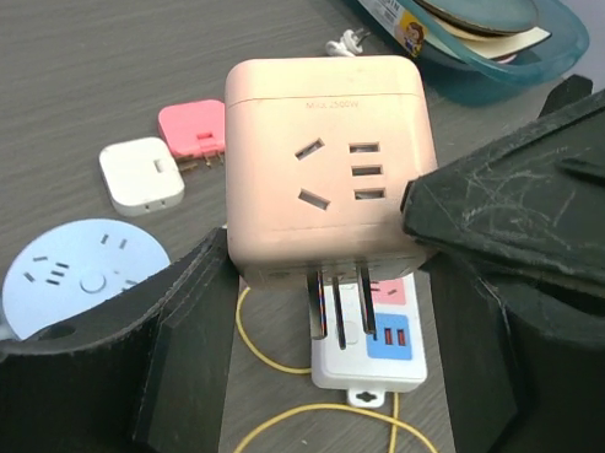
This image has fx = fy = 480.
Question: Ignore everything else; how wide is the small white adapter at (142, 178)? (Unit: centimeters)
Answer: 5.5 centimeters

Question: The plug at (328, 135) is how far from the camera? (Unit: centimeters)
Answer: 12.4 centimeters

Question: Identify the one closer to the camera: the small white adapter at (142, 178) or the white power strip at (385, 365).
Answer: the white power strip

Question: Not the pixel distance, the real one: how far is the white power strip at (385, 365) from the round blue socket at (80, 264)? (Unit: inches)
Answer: 8.5 inches

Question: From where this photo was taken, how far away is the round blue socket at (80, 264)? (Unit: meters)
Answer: 0.317 meters

